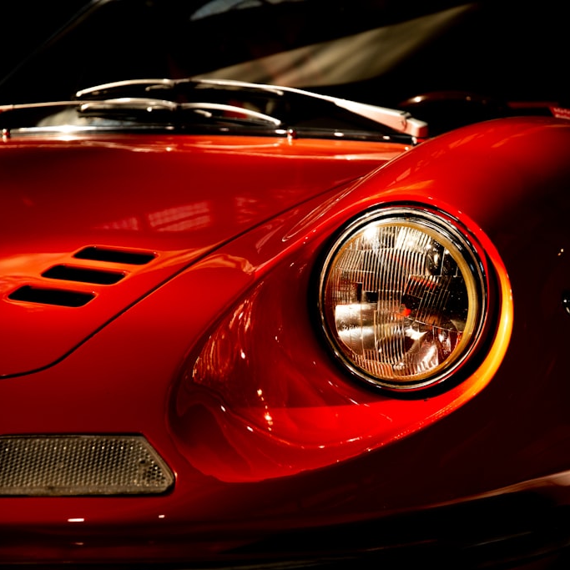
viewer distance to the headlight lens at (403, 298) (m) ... 1.60
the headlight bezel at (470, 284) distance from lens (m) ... 1.59
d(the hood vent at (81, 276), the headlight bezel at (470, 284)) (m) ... 0.41
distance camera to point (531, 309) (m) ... 1.59
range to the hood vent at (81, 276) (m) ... 1.66
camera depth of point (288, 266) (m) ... 1.63
